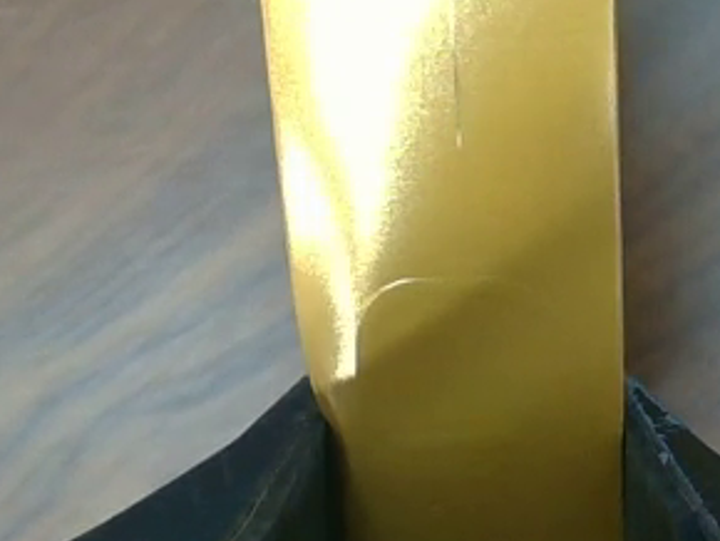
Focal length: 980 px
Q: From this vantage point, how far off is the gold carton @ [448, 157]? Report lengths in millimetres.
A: 110 millimetres
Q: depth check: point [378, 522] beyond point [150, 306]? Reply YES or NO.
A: NO
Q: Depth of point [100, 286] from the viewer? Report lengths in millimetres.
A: 216 millimetres
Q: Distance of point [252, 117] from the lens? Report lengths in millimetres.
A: 200 millimetres
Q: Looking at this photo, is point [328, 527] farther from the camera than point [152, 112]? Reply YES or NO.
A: NO
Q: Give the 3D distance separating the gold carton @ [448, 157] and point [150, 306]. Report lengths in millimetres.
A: 118 millimetres
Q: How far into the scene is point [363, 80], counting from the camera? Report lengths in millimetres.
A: 111 millimetres
